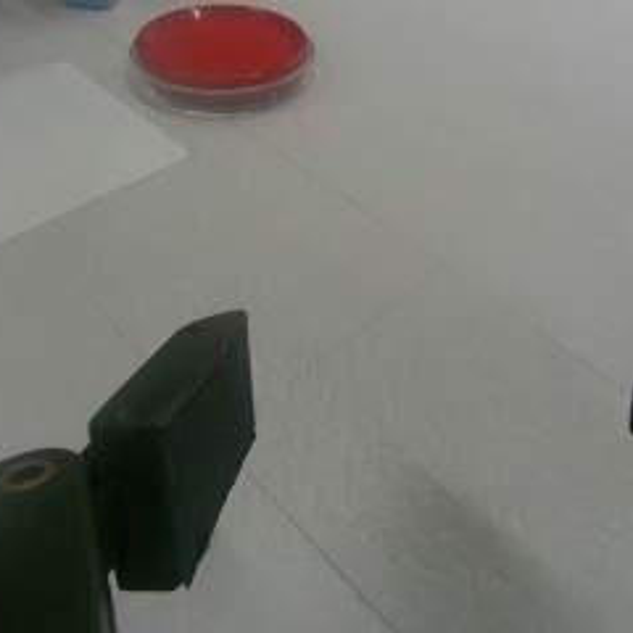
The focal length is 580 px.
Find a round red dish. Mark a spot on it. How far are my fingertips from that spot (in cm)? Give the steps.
Where the fingertips would meet: at (437, 349), depth ≈ 11.2 cm
Round red dish: at (222, 54), depth ≈ 25.1 cm
Forward = object depth − fingertip depth = 25.1 − 11.2 = 13.9 cm
Right of the fingertips ≈ -8.3 cm
Down from the fingertips ≈ -12.1 cm
Distance = √(forward² + right² + down²) = √(13.9² + (-8.3)² + (-12.1)²) = 20.2 cm
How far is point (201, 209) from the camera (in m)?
0.202
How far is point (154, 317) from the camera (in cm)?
16.9
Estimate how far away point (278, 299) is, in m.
0.178
